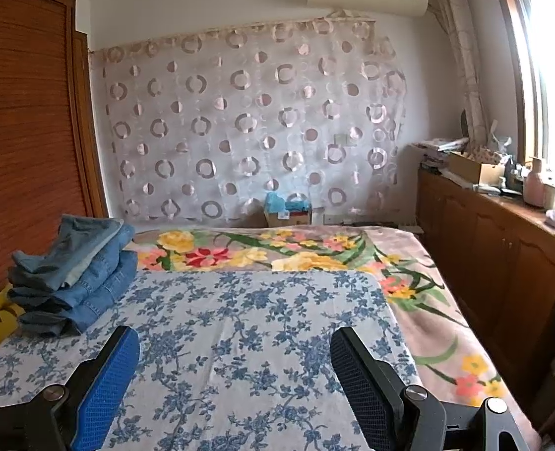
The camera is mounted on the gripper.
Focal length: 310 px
is the flowered blanket at [286, 252] behind pixel [354, 160] depth-wise
(Y/N) N
Which is farther out, pixel [215, 412] or pixel [364, 151]? pixel [364, 151]
I'd like the distance from the camera to pixel [154, 336]. Measure in m. Round it. approx. 0.5 meters
Pixel [196, 207] is how far from the camera, in m? Round it. approx. 2.4 meters
Can you see whether pixel [291, 171] or pixel [220, 342] is farther from the camera? pixel [291, 171]
How much distance lies between pixel [154, 336] and the flowered blanket at [286, 252], point to point, in m? Round it. approx. 1.0 meters
